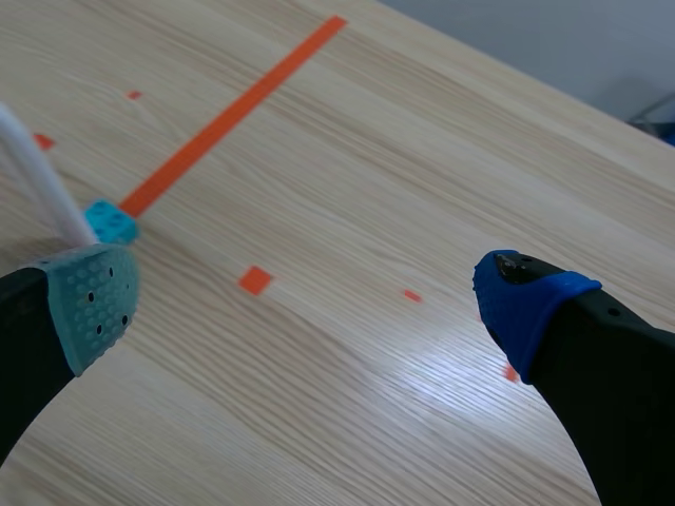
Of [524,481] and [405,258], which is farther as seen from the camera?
[405,258]

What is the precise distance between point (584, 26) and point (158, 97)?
3.496ft

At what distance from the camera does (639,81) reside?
109.6 cm

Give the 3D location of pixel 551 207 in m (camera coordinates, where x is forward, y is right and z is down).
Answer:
(0.386, 0.195, -0.041)

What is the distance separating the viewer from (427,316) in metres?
0.316

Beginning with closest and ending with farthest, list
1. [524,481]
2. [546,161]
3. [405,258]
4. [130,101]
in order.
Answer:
1. [524,481]
2. [405,258]
3. [130,101]
4. [546,161]

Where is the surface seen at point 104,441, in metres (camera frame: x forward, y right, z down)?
(0.244, -0.144, 0.114)

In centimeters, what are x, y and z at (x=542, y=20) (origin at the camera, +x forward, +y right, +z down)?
(99.7, 48.6, -56.5)

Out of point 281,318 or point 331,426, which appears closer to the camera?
point 331,426

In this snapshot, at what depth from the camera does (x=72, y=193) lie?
12.37 inches

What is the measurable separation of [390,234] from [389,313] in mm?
69

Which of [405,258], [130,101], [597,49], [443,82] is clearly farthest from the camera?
[597,49]

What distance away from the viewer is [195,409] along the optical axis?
0.260 metres

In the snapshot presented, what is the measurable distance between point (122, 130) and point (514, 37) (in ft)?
3.387

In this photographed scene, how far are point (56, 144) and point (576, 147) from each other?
0.488 metres

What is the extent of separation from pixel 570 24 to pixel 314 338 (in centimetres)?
109.7

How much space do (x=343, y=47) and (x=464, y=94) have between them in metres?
0.139

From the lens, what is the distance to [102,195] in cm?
31.7

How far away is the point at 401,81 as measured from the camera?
0.431m

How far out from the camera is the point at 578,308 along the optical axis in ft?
0.260

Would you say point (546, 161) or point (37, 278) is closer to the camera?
point (37, 278)

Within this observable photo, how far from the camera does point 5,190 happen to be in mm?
307

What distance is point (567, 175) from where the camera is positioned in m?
0.408
